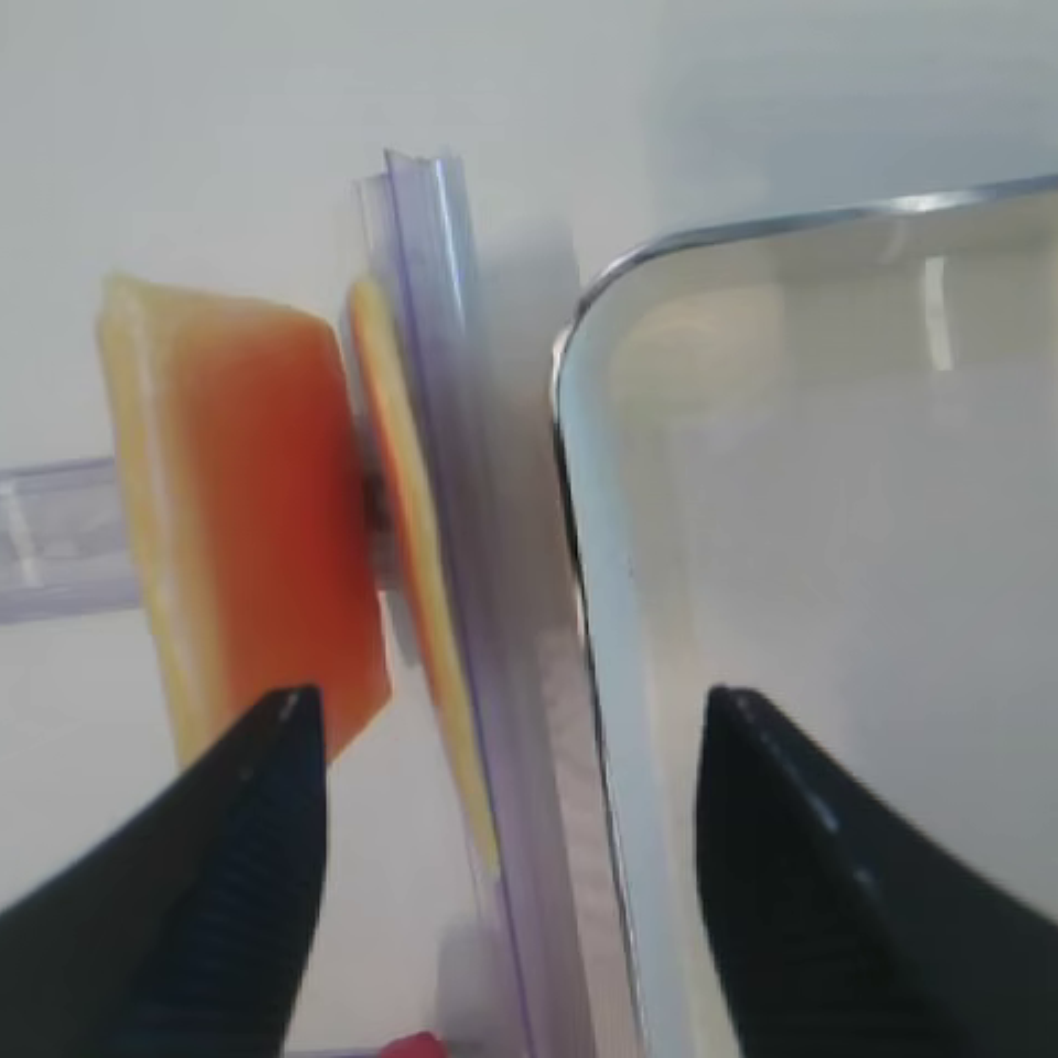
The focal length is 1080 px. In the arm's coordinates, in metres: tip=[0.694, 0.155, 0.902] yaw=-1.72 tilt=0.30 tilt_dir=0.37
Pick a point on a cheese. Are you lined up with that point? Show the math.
Cheese: pixel (247, 519)
Spot straight below the gripper: (581, 551)
Error right in the picture ≈ -0.045 m
Error up in the picture ≈ 0.017 m
Picture right, in the arm's axes = (cos(yaw), sin(yaw)) = (cos(-1.72), sin(-1.72)) = (-0.149, -0.989)
Picture up, in the arm's axes = (-sin(yaw), cos(yaw)) = (0.989, -0.149)
Move = error right × picture right + error up × picture up = -0.045 × (-0.149, -0.989) + 0.017 × (0.989, -0.149) = (0.024, 0.042) m
Goal = tip + move = (0.694, 0.155) + (0.024, 0.042) = (0.718, 0.197) m
Distance to move = √(0.024² + 0.042²) = 0.048 m
Lined up (within 0.02 m)? 0.048 ≥ 0.02, so no
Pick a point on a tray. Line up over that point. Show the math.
Tray: pixel (854, 554)
Spot straight below the gripper: (581, 551)
Error right in the picture ≈ 0.056 m
Error up in the picture ≈ 0.001 m
Picture right, in the arm's axes = (cos(yaw), sin(yaw)) = (cos(-1.72), sin(-1.72)) = (-0.149, -0.989)
Picture up, in the arm's axes = (-sin(yaw), cos(yaw)) = (0.989, -0.149)
Move = error right × picture right + error up × picture up = 0.056 × (-0.149, -0.989) + 0.001 × (0.989, -0.149) = (-0.007, -0.056) m
Goal = tip + move = (0.694, 0.155) + (-0.007, -0.056) = (0.687, 0.099) m
Distance to move = √((-0.007)² + (-0.056)²) = 0.056 m
Lined up before moving (within 0.02 m)? 0.056 ≥ 0.02, so no
